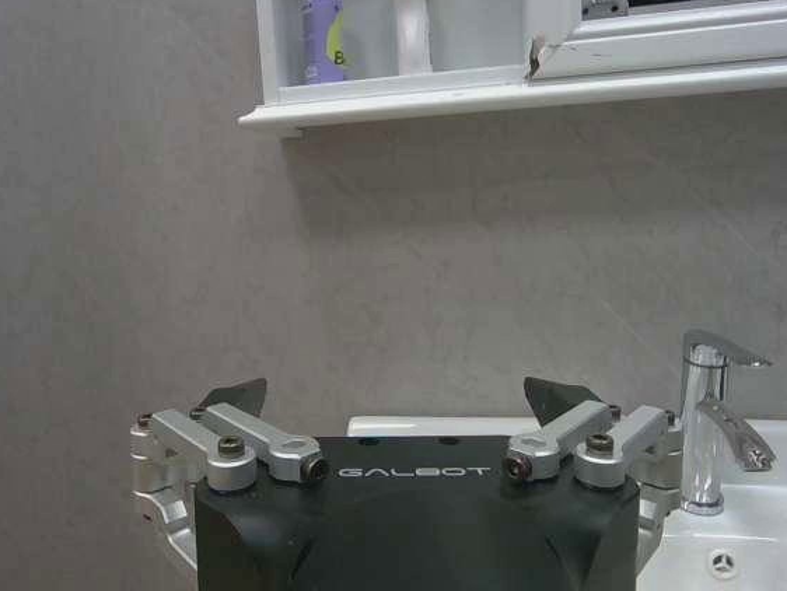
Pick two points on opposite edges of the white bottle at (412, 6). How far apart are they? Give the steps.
True span ≈ 3.8 cm
Edges: (392, 7), (427, 6)
Span in the image = √((427 - 392)² + (7 - 6)²) = 35 px
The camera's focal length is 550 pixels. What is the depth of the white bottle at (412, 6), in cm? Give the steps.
Depth = focal length · true span / span in the image = 550 · 3.8 / 35 = 59.7 cm
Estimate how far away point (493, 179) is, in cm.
64.7
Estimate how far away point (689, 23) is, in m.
0.50
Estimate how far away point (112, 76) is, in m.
0.73
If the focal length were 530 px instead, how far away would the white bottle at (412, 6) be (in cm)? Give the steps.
Depth = focal length · true span / span in the image = 530 · 3.8 / 35 = 57.5 cm
